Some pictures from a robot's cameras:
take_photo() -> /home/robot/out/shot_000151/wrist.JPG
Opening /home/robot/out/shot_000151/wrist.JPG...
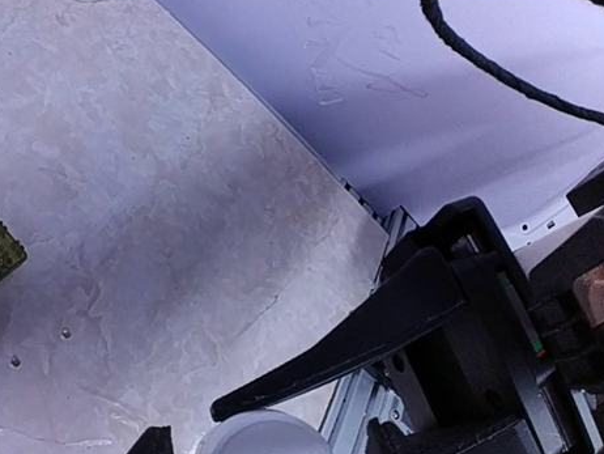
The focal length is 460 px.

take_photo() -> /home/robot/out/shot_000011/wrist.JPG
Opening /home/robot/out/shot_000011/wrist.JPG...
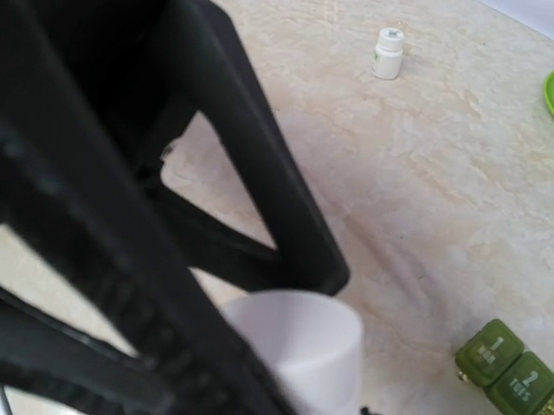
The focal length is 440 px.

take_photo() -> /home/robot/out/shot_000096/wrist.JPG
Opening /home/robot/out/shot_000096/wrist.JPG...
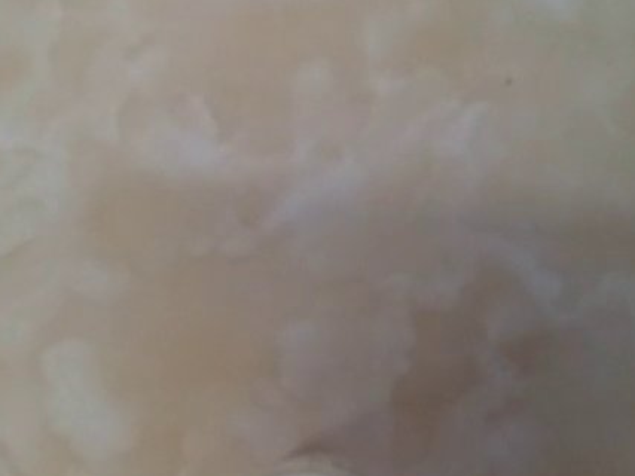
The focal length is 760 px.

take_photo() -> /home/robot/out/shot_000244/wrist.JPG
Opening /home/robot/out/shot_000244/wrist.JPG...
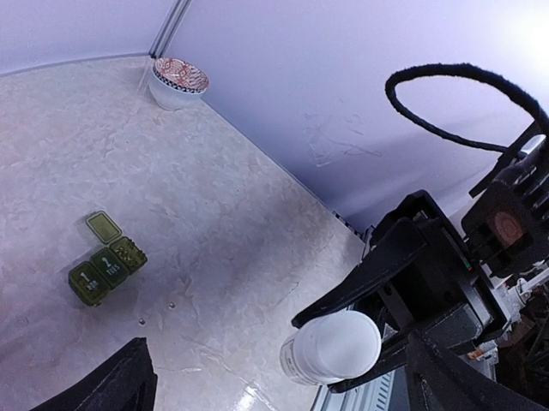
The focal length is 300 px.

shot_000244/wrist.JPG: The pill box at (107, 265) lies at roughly 27.1 cm from the camera.
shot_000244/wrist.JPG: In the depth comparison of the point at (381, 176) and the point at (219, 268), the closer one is the point at (219, 268).
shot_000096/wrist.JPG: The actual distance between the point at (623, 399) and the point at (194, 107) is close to 10.9 cm.
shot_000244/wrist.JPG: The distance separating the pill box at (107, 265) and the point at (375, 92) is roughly 58.1 cm.
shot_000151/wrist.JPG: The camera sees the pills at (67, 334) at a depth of 27.7 cm.
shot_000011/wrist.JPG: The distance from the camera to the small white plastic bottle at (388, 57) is 43.7 cm.
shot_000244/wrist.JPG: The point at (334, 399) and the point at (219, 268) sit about 23.5 cm from each other.
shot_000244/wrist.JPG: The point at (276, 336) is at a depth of 36.4 cm.
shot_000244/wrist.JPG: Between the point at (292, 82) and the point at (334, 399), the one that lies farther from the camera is the point at (292, 82).
